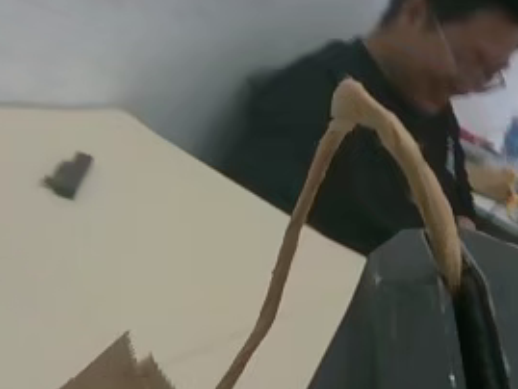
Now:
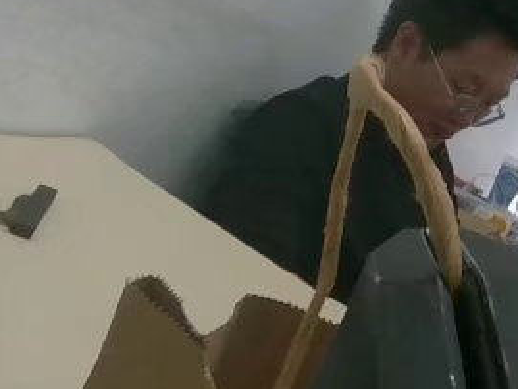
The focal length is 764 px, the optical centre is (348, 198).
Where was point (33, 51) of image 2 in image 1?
[64, 31]
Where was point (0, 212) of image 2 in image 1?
[46, 177]
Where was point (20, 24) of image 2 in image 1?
[51, 7]
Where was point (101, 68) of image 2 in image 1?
[126, 44]
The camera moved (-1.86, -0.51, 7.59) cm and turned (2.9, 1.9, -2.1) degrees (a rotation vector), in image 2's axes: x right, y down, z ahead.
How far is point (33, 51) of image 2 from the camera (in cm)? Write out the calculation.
Same point in image 1: (64, 31)
Lens distortion: small
Corrected for the turn = (64, 31) rotated by (-2.9, -1.9, 2.1) degrees = (44, 58)
Parallax in x = 44 - 33 = 11 px
Pixels from centre = 44 - 348 = -304 px
Depth = (focal length · move right - pixels from centre · move ahead) / parallax = (764 · (-1.86) - (-304) · 7.59) / 11 = (-1421.04 - (-2307.36)) / 11 = 886.32 / 11 = 80.6 cm
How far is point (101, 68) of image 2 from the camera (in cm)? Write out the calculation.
Same point in image 1: (126, 44)
Lens distortion: small
Corrected for the turn = (126, 44) rotated by (-2.9, -1.9, 2.1) degrees = (106, 74)
Parallax in y = 74 - 68 = 6 px, too small to triangulate
Depth by eye ≈ 89.6 cm
